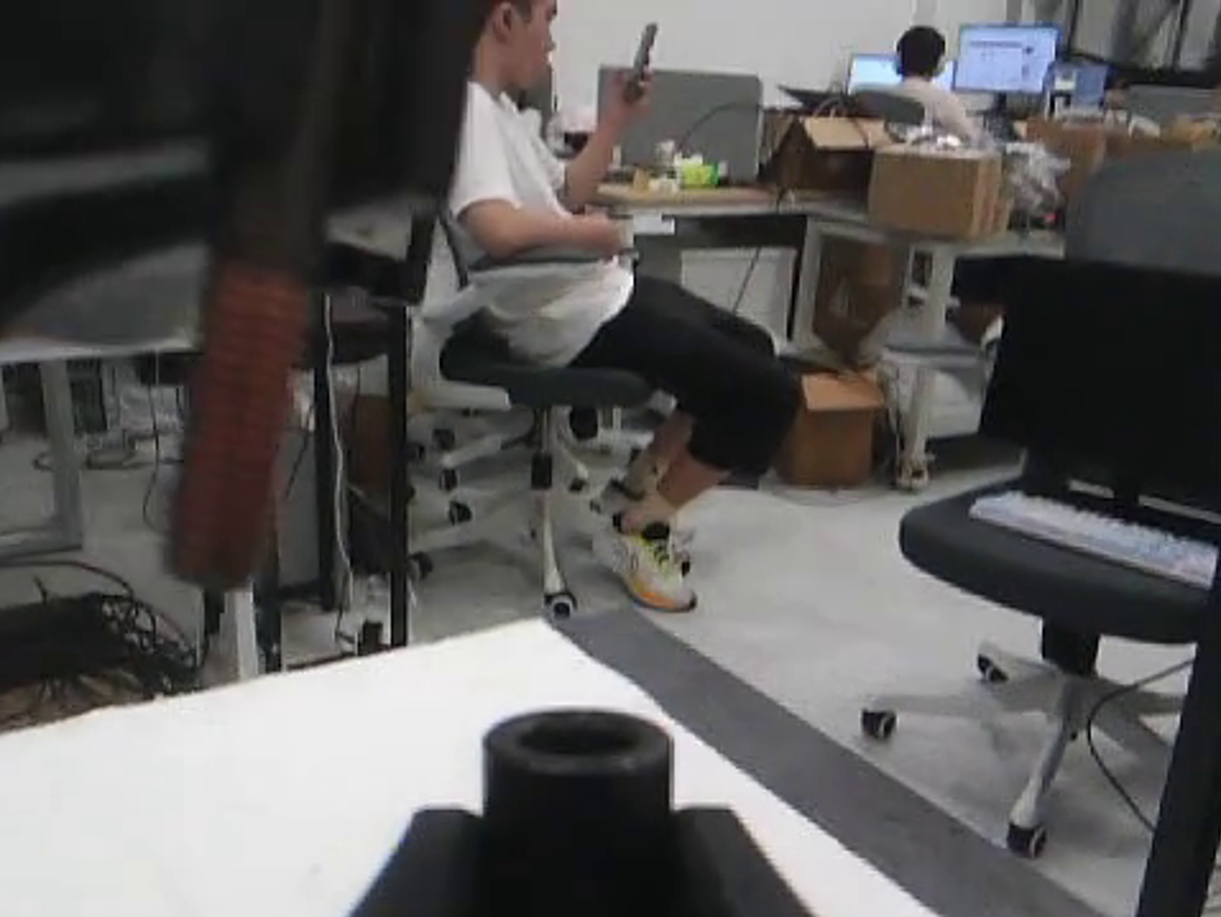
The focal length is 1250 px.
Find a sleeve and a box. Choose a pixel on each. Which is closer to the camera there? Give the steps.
Sleeve: at (484, 164), depth ≈ 228.0 cm
Box: at (823, 453), depth ≈ 335.7 cm
Comparison: 228.0 < 335.7
Closer: sleeve
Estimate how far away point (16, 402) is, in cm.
340.6
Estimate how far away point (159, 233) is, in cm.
10.7
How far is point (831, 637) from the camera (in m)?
2.548
